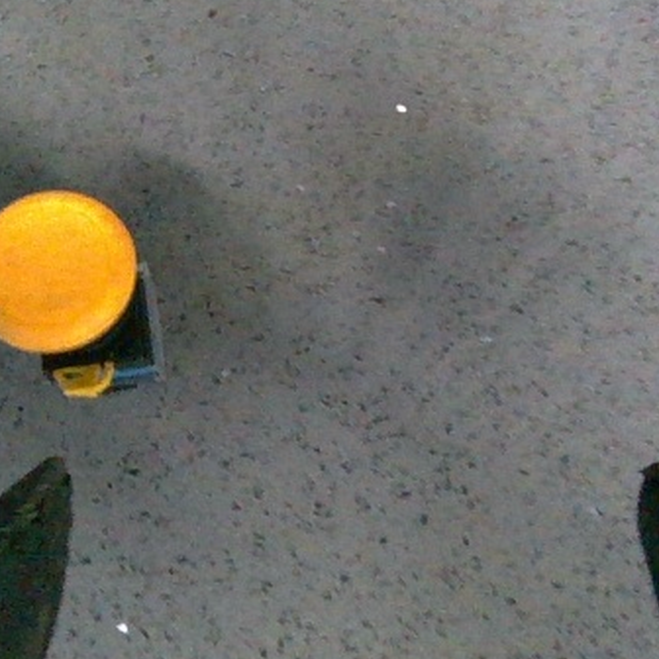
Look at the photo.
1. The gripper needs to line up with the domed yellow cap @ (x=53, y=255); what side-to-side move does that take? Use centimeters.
left 5.8
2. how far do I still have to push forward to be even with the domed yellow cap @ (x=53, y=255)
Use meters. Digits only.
0.072
